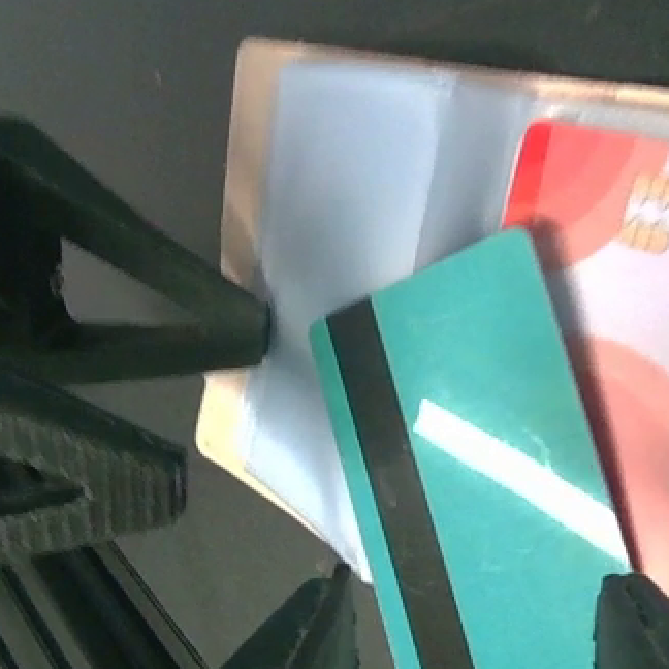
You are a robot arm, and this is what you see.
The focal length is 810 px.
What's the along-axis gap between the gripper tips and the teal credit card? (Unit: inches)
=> 1.6 in
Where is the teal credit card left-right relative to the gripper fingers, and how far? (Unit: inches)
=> right: 0.1 in
